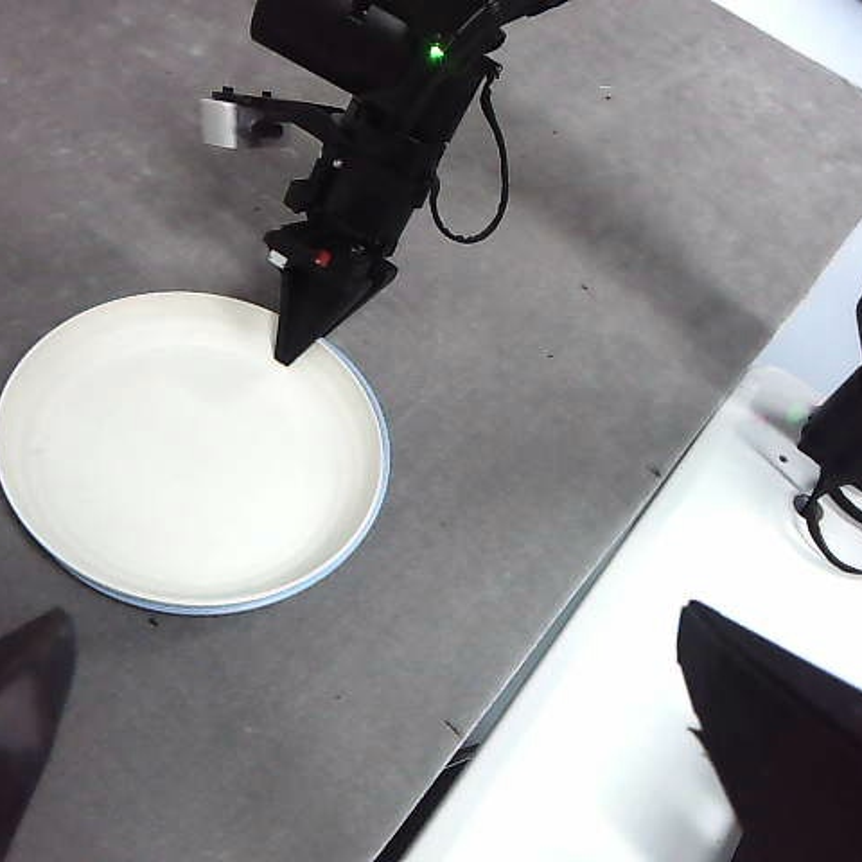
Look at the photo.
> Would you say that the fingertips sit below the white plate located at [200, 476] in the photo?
Yes.
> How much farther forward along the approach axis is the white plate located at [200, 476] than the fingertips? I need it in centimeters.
31.4 cm from the fingertips.
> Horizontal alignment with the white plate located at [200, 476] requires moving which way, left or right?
Left, I think.
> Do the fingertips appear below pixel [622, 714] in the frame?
No.
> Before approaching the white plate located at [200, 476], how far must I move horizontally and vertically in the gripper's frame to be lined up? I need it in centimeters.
You'd move 10.2 cm to the left and 11.2 cm down.
